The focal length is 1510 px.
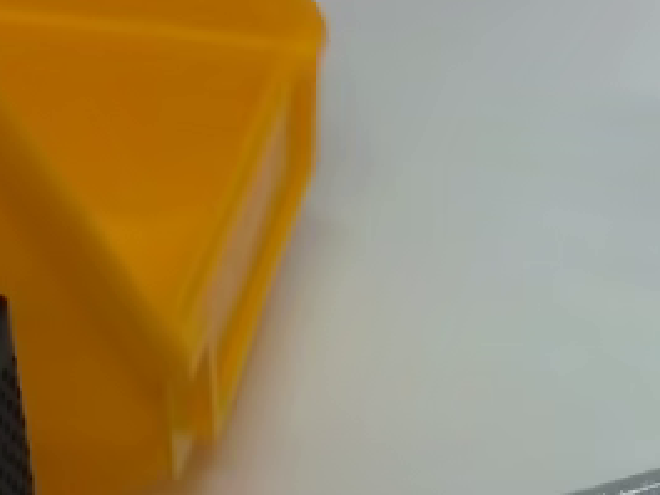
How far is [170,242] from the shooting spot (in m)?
0.404

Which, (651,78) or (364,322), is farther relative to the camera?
(651,78)

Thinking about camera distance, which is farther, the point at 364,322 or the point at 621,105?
the point at 621,105

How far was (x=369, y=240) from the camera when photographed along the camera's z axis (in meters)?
0.418

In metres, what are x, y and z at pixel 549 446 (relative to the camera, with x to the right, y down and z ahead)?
(0.051, 0.046, 0.350)

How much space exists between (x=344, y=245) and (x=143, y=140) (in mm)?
62

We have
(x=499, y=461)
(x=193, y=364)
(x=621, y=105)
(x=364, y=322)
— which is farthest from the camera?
(x=621, y=105)

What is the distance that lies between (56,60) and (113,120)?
2.1 cm

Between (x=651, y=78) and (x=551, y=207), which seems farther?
(x=651, y=78)

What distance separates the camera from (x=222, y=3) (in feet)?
1.258

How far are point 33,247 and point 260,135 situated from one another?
0.290ft

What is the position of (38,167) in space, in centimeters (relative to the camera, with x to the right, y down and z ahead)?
(-4.9, -1.4, 25.9)

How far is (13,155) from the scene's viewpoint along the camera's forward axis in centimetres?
25.8

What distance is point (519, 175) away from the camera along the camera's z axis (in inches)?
17.62

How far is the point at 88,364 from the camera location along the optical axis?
0.942 feet

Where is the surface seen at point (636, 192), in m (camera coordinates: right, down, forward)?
(0.088, -0.015, 0.440)

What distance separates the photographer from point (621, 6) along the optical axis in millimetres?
539

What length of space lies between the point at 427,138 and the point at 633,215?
6.9cm

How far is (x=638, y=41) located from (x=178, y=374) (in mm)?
284

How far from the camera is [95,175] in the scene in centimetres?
40.5

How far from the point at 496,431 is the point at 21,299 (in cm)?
12.5

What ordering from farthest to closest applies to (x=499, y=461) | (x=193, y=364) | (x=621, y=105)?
1. (x=621, y=105)
2. (x=499, y=461)
3. (x=193, y=364)

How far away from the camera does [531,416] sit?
1.174 ft
